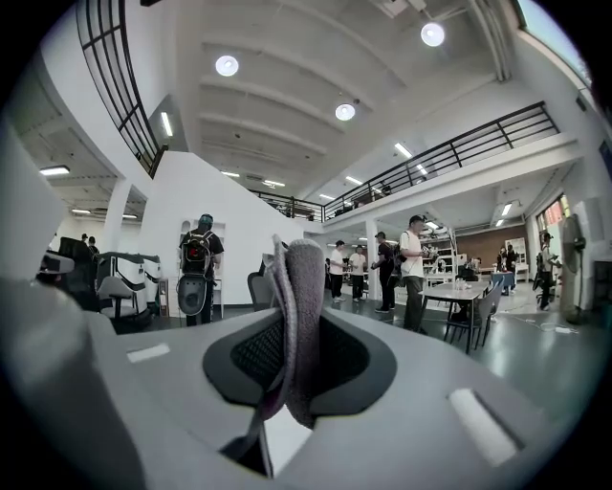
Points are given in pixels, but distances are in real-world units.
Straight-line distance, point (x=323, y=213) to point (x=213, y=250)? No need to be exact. 5.3 m
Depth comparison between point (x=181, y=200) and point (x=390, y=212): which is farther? point (x=390, y=212)
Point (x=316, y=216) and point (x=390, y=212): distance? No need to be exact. 3.6 m
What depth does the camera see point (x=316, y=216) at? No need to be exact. 6.6 m
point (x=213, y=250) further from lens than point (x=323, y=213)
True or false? false
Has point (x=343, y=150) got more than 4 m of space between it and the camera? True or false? true
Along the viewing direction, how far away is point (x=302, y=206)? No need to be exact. 6.2 m
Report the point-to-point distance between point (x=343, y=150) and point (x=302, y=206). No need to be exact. 3.0 m
